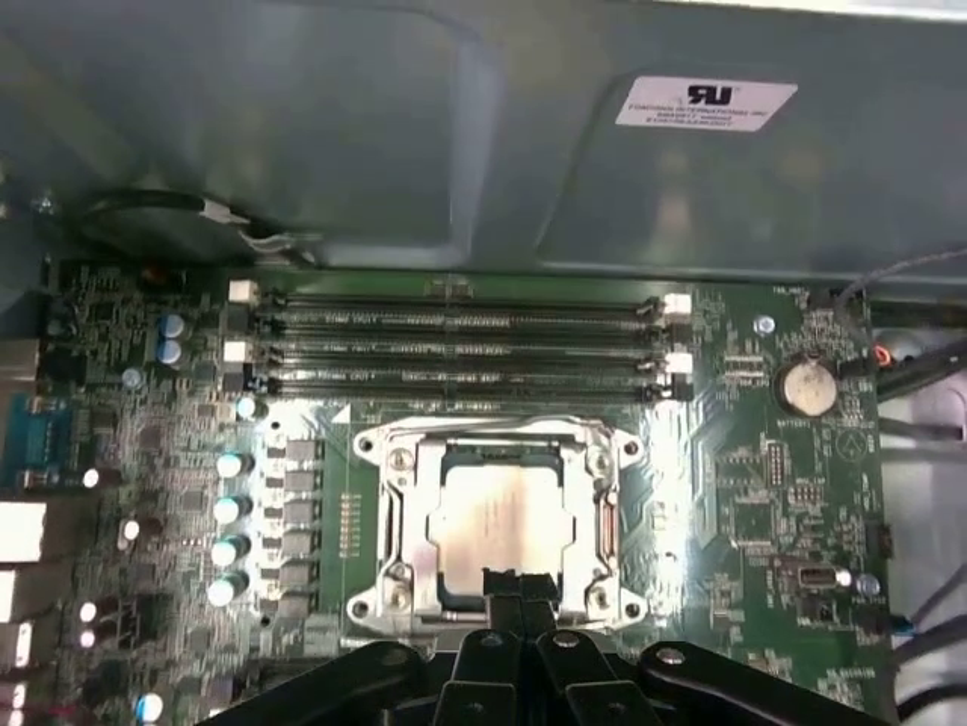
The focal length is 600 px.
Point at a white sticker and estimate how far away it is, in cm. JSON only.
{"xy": [713, 105], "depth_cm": 11.6}
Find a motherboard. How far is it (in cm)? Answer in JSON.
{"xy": [299, 457], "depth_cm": 20.7}
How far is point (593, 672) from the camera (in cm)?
10.1
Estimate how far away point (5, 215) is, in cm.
15.5
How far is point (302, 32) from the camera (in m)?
0.099
